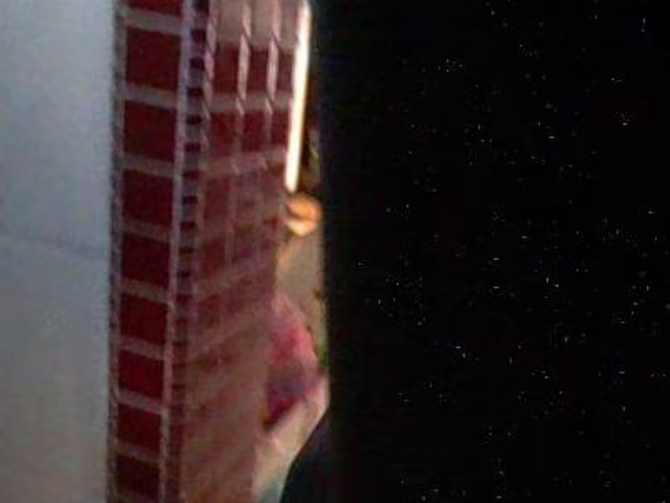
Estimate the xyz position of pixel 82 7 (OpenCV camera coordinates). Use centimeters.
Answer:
(-16.1, -15.7, 46.6)

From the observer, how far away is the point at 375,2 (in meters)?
0.063

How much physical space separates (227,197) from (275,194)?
54mm

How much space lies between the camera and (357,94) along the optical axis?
0.210 feet

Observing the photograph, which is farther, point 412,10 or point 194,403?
point 194,403

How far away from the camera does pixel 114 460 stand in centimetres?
53.7

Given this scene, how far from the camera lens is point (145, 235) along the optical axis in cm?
46.2

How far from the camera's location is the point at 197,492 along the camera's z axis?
21.14 inches

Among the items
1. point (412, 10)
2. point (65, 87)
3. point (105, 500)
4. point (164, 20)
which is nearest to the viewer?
point (412, 10)

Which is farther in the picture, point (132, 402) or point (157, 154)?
point (132, 402)

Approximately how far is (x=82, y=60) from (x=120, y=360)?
0.206 meters

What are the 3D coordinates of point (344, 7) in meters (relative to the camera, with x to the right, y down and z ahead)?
(0.001, -0.022, 0.064)

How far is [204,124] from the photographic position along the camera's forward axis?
0.432 m

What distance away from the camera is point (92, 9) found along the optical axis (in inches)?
18.24

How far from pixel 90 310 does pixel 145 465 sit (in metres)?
0.124

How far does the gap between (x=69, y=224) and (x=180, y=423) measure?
0.550 feet

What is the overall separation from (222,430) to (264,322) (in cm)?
9.0

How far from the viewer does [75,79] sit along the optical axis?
1.586 feet

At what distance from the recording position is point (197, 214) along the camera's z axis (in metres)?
0.452

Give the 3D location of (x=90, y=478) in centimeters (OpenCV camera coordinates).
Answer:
(-20.7, 19.5, 60.1)

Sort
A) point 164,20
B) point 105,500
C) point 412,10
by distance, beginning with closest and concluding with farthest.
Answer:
point 412,10, point 164,20, point 105,500

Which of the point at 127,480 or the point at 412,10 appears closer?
the point at 412,10

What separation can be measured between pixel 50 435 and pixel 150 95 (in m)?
0.332
